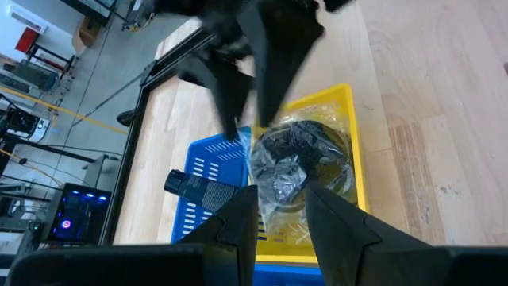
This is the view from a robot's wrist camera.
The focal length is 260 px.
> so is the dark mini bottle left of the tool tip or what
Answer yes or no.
yes
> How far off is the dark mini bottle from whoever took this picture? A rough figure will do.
310 mm
